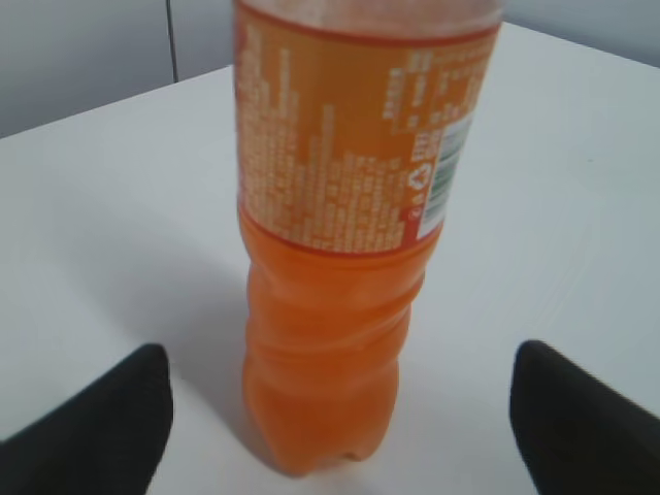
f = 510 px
Along the viewing direction, how far away is the spot at pixel column 60, row 182?
(A) 17.3 cm (B) 31.4 cm
Answer: (B) 31.4 cm
Along the viewing direction, how far away is the spot at pixel column 111, row 208?
(A) 15.5 cm (B) 57.4 cm (C) 110.4 cm (D) 29.8 cm
Answer: (D) 29.8 cm
Along the viewing direction, how far away is the bottle at column 340, row 258?
(A) 5.8 cm (B) 12.1 cm
Answer: (B) 12.1 cm
Along the viewing direction, how far away is the spot at pixel column 583, row 243?
(A) 15.8 cm (B) 31.1 cm (C) 61.1 cm (D) 8.1 cm
Answer: (B) 31.1 cm
Along the viewing direction, how far away is the spot at pixel column 81, row 435?
(A) 8.2 cm (B) 5.0 cm (C) 13.4 cm
Answer: (A) 8.2 cm
Along the viewing direction, how far away is the spot at pixel column 424, row 179?
(A) 11.3 cm (B) 7.5 cm (C) 17.1 cm
Answer: (A) 11.3 cm
The spot at pixel column 424, row 179 and the bottle at column 340, row 258: distance?
(A) 11.3 cm (B) 1.3 cm (C) 2.7 cm (D) 5.5 cm
Answer: (C) 2.7 cm
Let me know the depth of the spot at pixel column 36, row 446.
(A) 16.1 cm (B) 7.8 cm
Answer: (B) 7.8 cm
